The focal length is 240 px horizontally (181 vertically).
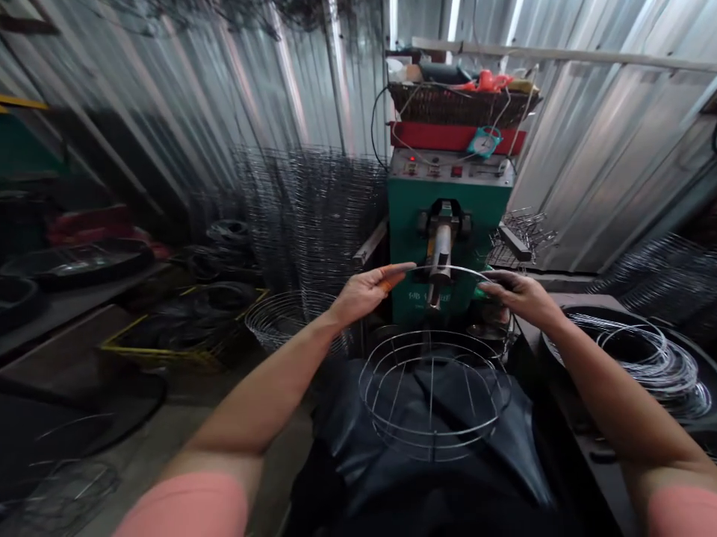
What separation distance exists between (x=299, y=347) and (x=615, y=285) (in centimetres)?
150.4

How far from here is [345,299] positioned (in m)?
0.312

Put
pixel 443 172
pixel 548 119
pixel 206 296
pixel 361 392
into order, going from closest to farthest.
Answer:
pixel 361 392 < pixel 443 172 < pixel 548 119 < pixel 206 296

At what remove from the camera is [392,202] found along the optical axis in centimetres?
72.1

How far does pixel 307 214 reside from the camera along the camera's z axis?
2.910 feet

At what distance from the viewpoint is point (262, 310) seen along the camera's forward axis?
0.885 m

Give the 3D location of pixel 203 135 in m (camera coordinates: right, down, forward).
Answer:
(-0.679, -0.814, 1.355)

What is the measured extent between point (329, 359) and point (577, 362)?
747 millimetres

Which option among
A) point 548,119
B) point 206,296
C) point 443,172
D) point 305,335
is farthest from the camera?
point 206,296

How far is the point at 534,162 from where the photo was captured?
955 millimetres

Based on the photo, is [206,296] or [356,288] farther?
[206,296]

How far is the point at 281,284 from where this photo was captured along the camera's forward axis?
132.5 centimetres

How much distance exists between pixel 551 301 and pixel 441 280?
2.152 ft

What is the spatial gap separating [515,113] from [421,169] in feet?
1.003

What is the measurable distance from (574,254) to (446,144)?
4.466 feet

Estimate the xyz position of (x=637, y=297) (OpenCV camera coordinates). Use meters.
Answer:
(1.250, 0.172, 0.780)

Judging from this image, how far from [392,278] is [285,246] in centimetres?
92.6

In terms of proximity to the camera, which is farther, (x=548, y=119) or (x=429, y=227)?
(x=548, y=119)

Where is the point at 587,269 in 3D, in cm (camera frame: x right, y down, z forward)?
(157.5, 0.0, 129.8)

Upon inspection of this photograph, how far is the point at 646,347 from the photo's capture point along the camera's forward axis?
44.1cm

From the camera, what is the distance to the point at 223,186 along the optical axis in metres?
1.544

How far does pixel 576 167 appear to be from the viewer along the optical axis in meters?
0.915
